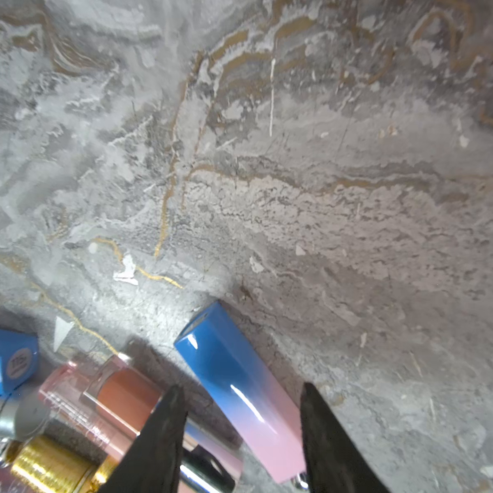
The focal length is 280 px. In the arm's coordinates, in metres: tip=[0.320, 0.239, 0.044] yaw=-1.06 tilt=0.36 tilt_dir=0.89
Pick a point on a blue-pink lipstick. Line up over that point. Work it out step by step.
Blue-pink lipstick: pixel (229, 367)
Spot straight below the gripper: (250, 376)
Offset right in the picture ~ -0.008 m
Offset up in the picture ~ 0.004 m
Picture right, in the arm's axes = (cos(yaw), sin(yaw)) = (cos(-1.06), sin(-1.06)) = (0.489, -0.872)
Picture up, in the arm's axes = (-sin(yaw), cos(yaw)) = (0.872, 0.489)
Move = offset right * picture right + offset up * picture up = -0.008 * (0.489, -0.872) + 0.004 * (0.872, 0.489) = (0.000, 0.009) m
New position = tip + move = (0.320, 0.239) + (0.000, 0.009) = (0.320, 0.248) m
Length of the move = sqrt(0.000**2 + 0.009**2) = 0.009 m
Lined up before the move (within 0.02 m)? 0.009 < 0.02, so yes
